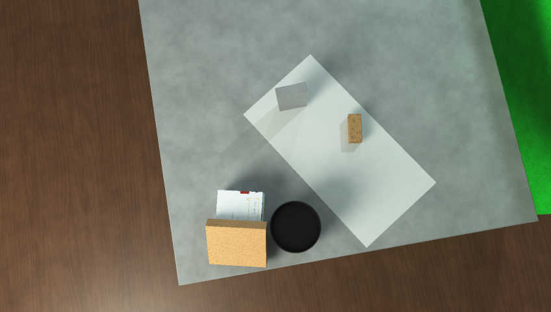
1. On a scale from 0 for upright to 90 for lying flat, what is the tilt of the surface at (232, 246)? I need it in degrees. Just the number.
50
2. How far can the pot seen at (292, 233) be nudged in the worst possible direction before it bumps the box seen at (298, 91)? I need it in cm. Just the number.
20.0
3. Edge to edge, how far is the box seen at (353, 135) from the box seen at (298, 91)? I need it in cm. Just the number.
9.0
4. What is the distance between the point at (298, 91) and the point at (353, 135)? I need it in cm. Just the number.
16.4
